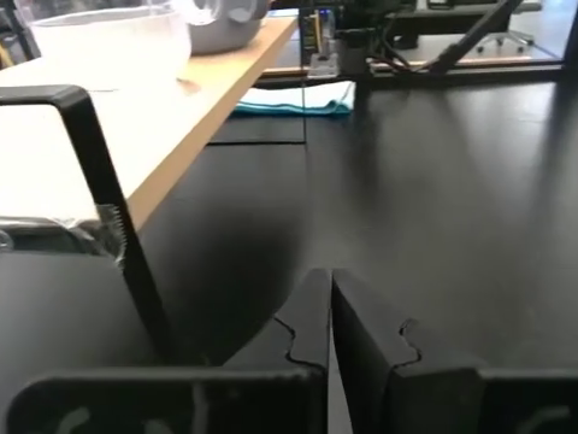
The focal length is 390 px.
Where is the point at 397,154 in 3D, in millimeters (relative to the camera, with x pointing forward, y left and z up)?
(470, -132, 75)

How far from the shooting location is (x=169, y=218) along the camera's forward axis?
0.40 meters

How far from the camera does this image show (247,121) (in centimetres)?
60.9

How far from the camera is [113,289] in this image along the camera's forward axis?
1.029 feet

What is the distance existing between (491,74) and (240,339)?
68.0 cm

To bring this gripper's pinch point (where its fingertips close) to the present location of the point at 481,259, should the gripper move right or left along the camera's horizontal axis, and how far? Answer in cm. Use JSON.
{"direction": "right", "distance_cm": 14.1}

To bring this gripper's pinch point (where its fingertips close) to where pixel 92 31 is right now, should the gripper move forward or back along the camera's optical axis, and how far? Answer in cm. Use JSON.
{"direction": "forward", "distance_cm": 5.8}

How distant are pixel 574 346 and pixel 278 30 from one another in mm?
350

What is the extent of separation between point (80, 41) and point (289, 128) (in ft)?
1.36

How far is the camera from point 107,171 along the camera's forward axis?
10.4 centimetres

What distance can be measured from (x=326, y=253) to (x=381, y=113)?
1.102 ft

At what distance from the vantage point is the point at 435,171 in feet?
1.41

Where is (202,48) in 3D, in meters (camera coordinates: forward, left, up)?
(0.290, 0.064, 0.125)

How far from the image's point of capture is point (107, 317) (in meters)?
0.29

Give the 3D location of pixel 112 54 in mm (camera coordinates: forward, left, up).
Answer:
(172, 78, 71)

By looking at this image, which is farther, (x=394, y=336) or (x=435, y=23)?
(x=435, y=23)

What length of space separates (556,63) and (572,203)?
487mm

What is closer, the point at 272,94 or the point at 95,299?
the point at 95,299

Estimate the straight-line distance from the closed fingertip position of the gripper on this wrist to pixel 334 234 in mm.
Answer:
242

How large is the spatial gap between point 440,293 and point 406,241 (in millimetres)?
63

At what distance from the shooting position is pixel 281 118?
0.61m

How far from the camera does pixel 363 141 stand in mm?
513

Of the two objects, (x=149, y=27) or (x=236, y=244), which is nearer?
(x=149, y=27)

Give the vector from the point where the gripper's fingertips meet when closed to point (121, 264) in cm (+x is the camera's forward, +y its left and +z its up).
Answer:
(0.5, 6.1, 0.6)

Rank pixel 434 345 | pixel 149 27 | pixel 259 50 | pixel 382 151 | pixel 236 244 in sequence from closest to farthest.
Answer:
pixel 434 345 < pixel 149 27 < pixel 259 50 < pixel 236 244 < pixel 382 151

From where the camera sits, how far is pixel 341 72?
721 mm

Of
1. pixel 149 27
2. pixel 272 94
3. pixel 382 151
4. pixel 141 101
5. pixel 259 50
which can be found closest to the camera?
pixel 149 27
